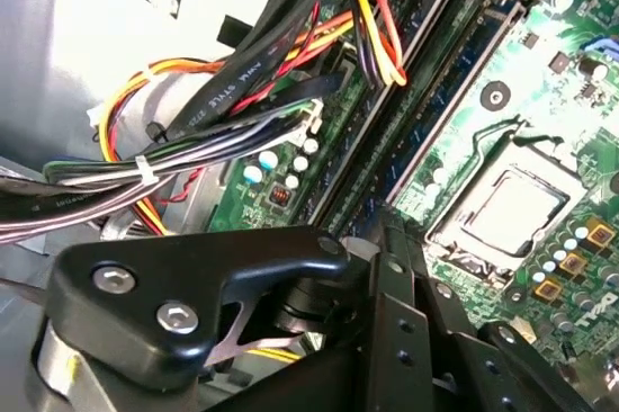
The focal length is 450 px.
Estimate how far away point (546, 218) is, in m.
0.204
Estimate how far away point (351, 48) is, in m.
0.156
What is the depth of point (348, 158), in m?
0.175
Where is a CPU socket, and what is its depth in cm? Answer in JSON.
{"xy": [519, 195], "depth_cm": 19.7}
